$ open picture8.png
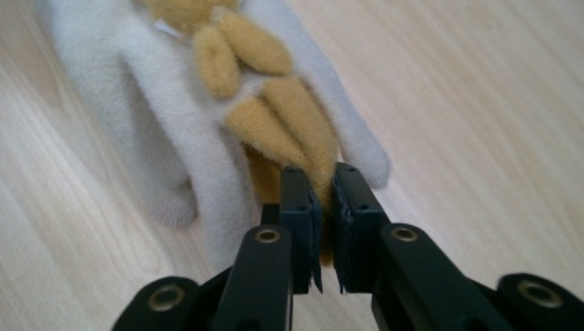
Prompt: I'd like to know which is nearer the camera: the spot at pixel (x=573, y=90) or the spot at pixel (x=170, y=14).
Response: I'd say the spot at pixel (x=170, y=14).

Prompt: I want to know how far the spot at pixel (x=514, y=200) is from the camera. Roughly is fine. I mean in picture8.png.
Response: About 21 cm.

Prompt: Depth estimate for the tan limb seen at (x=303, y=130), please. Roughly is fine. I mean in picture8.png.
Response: Looks like 9 cm.

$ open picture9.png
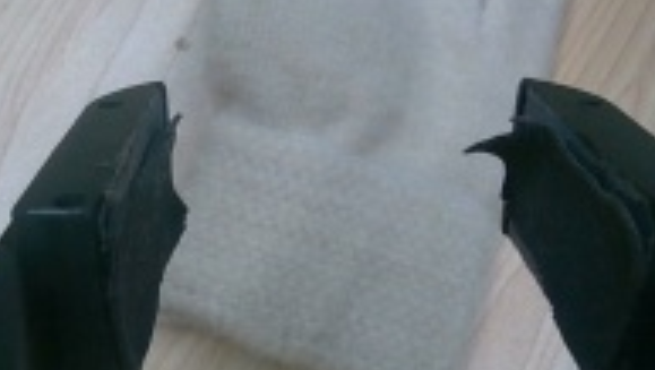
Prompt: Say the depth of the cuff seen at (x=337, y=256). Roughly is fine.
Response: The depth is 17 cm.

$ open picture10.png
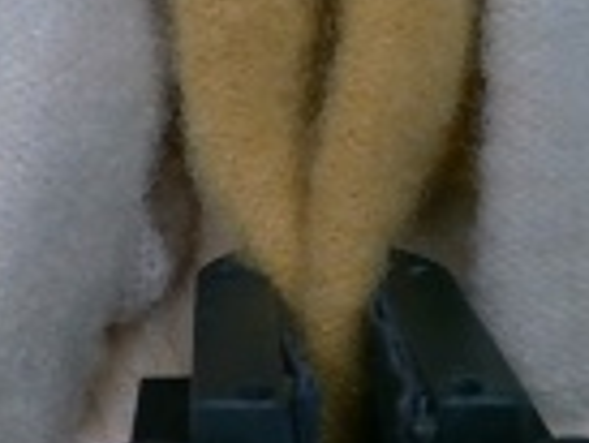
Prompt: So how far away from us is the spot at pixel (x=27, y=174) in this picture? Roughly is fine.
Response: Somewhere near 8 cm.

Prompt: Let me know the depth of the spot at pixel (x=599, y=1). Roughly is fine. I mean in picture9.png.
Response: Approximately 22 cm.

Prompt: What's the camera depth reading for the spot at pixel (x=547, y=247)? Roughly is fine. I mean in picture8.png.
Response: Depth: 20 cm.

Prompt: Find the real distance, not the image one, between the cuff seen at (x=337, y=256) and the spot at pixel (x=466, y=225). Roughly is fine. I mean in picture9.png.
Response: It's about 3 cm.

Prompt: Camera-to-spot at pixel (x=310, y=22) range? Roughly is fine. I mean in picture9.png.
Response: 18 cm from the camera.

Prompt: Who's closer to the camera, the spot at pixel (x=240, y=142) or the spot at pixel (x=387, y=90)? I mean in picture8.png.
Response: The spot at pixel (x=240, y=142) is closest.

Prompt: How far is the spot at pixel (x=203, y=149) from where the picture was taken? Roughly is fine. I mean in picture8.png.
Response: Estimated at 9 cm.

